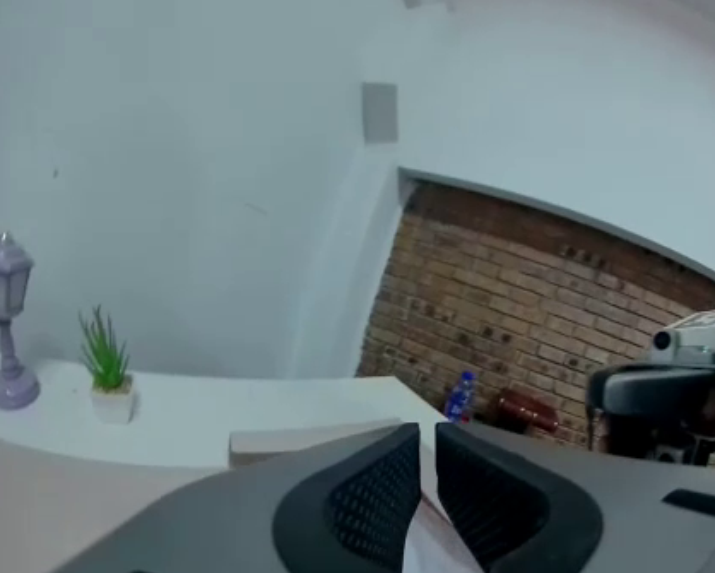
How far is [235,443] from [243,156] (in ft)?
2.008

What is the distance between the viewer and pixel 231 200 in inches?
24.48

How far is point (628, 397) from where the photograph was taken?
0.288ft

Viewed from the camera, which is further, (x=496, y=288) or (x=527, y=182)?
(x=496, y=288)

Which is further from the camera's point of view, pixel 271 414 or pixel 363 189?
pixel 363 189

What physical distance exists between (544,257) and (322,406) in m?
0.899

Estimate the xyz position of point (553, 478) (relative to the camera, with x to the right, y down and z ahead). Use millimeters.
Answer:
(49, 52, 45)

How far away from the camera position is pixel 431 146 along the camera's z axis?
0.874 meters

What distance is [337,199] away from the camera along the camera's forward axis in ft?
3.118

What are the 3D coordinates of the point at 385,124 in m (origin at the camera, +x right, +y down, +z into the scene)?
(0.079, -0.590, 0.859)

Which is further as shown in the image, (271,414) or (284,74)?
(284,74)

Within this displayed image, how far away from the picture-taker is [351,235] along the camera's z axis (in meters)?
0.956

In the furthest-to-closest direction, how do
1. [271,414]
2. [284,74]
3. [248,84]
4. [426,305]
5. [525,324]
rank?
[426,305], [525,324], [284,74], [248,84], [271,414]

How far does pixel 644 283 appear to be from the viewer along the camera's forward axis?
59.7 cm

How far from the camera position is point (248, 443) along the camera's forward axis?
0.243 metres

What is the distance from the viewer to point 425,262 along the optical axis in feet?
3.345

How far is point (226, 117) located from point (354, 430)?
66.7cm

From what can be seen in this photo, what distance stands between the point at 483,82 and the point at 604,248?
2.647ft

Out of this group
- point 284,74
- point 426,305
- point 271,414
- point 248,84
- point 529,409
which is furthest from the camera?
point 426,305

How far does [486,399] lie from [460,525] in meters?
0.985

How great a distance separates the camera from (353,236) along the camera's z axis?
0.953 meters

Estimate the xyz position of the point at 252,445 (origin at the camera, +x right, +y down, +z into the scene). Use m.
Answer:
(-0.115, 0.160, 0.242)

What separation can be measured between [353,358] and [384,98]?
102.3 cm
